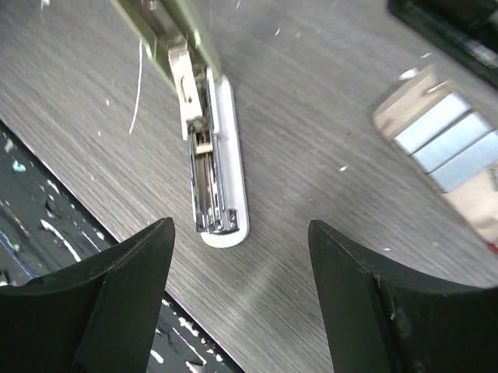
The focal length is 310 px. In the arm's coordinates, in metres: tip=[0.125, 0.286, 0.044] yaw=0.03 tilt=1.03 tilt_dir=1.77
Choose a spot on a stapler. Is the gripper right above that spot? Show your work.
Stapler: at (170, 27)
Spot straight below the gripper: (257, 227)
Error right in the picture ≈ -0.027 m
Error up in the picture ≈ 0.094 m
Picture right, in the arm's axes = (cos(yaw), sin(yaw)) = (cos(0.03), sin(0.03)) = (1.000, 0.030)
Picture up, in the arm's axes = (-sin(yaw), cos(yaw)) = (-0.030, 1.000)
Move = error right × picture right + error up × picture up = -0.027 × (1.000, 0.030) + 0.094 × (-0.030, 1.000) = (-0.030, 0.093) m
New position = tip + move = (0.125, 0.286) + (-0.030, 0.093) = (0.095, 0.379) m
Length of the move = √((-0.030)² + 0.093²) = 0.098 m
Lined up (within 0.02 m)? 0.098 ≥ 0.02, so no
